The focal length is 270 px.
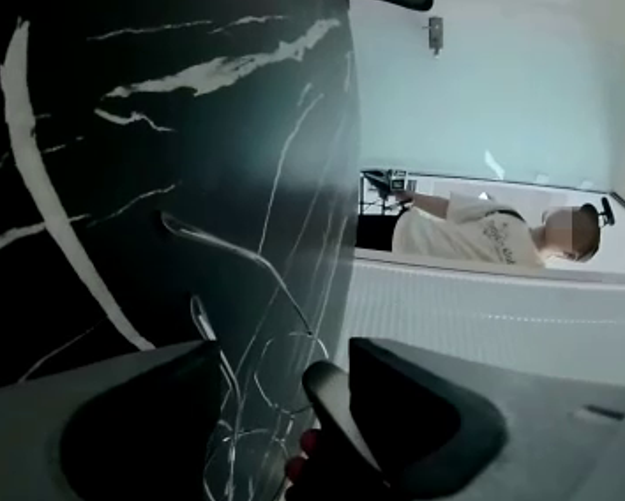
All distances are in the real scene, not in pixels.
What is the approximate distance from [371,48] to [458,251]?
4.084 feet

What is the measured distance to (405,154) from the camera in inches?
65.14

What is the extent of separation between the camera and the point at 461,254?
0.956m

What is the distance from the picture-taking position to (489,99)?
1312 mm

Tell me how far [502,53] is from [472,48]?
0.620 ft

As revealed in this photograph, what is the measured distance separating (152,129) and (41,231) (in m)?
0.050

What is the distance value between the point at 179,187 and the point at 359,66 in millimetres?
1707

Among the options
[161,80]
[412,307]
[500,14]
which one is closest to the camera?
[161,80]

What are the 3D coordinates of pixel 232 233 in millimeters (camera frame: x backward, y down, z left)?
(-140, -9, 43)

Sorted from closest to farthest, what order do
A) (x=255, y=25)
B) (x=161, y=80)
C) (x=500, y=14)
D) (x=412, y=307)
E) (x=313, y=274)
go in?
(x=161, y=80), (x=255, y=25), (x=313, y=274), (x=412, y=307), (x=500, y=14)

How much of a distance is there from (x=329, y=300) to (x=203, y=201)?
341 mm

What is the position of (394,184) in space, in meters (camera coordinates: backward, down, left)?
(-1.246, -0.315, -0.401)

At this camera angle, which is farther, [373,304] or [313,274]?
[373,304]

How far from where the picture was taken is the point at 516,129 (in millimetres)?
1366

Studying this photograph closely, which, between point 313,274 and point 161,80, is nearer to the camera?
point 161,80

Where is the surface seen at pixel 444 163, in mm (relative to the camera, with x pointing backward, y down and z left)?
(-1624, -559, -879)

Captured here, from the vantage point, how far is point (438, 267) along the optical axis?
88.0 cm

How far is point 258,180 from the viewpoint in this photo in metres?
0.159

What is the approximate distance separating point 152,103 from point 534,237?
1.281 m

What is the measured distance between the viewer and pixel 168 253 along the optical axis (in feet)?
0.323

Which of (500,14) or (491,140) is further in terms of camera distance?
(491,140)

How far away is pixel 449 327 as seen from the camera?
0.715m

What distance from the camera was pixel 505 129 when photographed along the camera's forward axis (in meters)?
1.387
